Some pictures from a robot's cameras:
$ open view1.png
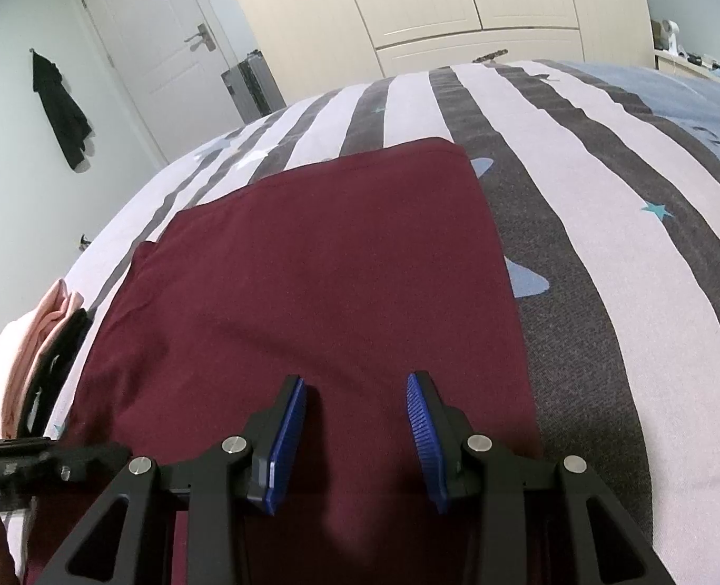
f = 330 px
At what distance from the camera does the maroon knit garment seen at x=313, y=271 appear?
16.5cm.

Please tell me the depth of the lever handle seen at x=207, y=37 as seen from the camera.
I'd estimate 121.6cm.

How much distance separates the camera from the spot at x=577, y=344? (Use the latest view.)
Estimated at 9.6cm.

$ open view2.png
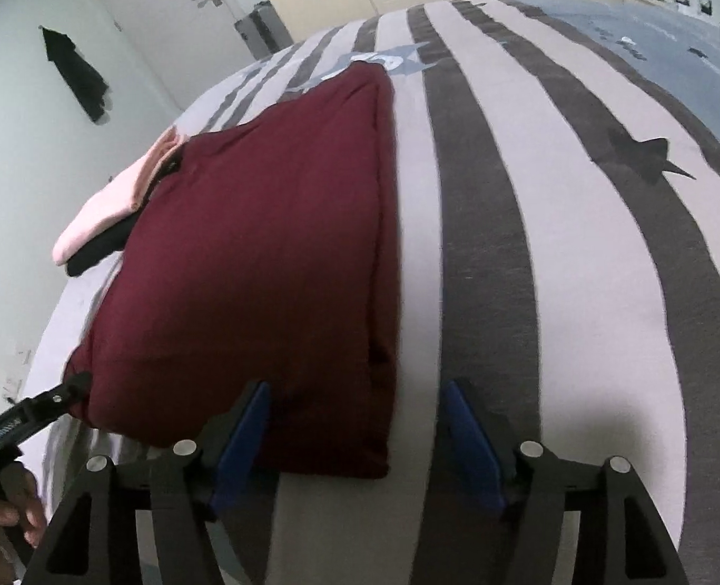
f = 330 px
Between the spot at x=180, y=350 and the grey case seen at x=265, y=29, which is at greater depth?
The grey case seen at x=265, y=29, I'd say.

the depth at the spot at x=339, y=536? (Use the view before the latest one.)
It's 8.0cm away.

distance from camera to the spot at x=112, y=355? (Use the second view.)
15.9cm from the camera.

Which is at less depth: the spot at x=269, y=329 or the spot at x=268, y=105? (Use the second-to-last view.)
It's the spot at x=269, y=329.

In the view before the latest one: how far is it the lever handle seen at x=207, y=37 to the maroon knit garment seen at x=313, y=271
Straight line: 191.3cm.

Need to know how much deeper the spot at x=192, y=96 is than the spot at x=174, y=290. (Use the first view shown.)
By about 127.8cm.

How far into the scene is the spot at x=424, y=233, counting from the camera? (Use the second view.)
Roughly 15.6cm from the viewpoint.

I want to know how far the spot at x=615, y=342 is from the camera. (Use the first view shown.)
About 8.9cm.

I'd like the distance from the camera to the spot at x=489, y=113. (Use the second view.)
Depth: 19.5cm.

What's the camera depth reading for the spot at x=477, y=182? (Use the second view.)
It's roughly 16.2cm from the lens.

